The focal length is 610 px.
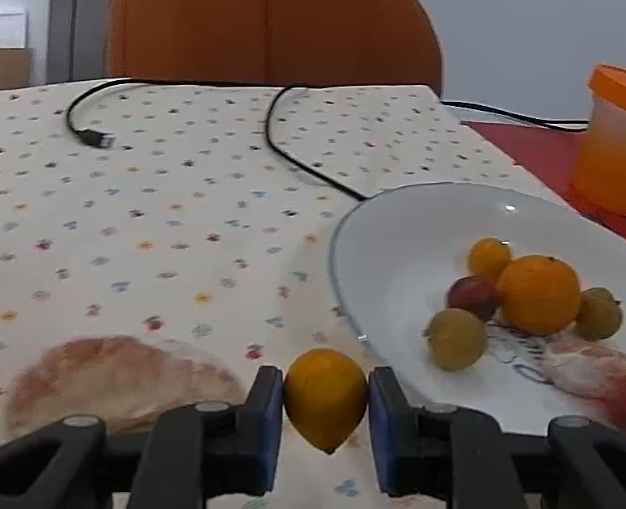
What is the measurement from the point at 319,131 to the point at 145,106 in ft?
0.452

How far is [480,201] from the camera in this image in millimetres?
338

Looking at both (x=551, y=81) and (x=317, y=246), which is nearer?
(x=317, y=246)

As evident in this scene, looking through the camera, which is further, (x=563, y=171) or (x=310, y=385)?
(x=563, y=171)

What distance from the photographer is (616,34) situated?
3.009 ft

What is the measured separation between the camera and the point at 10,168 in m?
0.340

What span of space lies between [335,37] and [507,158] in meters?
0.335

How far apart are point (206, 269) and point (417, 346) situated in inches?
4.22

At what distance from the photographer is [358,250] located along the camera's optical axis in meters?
0.275

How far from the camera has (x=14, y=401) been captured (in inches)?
7.41

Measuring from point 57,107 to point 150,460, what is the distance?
406mm

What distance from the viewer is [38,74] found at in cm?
150.5

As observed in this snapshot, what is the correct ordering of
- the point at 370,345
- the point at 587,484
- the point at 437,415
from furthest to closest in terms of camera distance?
the point at 370,345 → the point at 437,415 → the point at 587,484

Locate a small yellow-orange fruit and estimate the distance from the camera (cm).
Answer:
(326, 398), 13.4 cm

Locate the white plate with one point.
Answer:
(391, 256)

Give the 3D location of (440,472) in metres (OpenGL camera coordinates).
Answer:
(0.022, -0.038, -0.098)

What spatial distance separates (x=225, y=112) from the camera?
46.7 centimetres

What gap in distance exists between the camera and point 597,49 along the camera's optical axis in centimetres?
96.1

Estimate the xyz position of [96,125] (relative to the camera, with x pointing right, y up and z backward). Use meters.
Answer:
(-0.158, 0.093, -0.413)

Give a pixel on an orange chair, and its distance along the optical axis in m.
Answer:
(267, 2), 0.673 m

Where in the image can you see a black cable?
[290,159]
